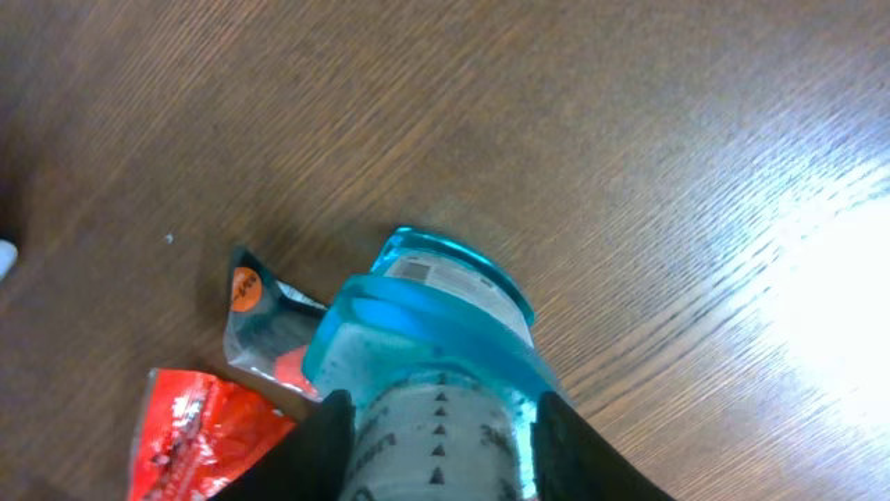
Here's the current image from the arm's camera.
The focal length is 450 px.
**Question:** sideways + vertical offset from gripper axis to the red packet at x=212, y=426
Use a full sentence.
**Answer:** The alignment correction needed for the red packet at x=212, y=426 in the tool frame is 12 cm left and 11 cm down.

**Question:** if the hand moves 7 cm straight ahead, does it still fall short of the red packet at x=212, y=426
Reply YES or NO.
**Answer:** YES

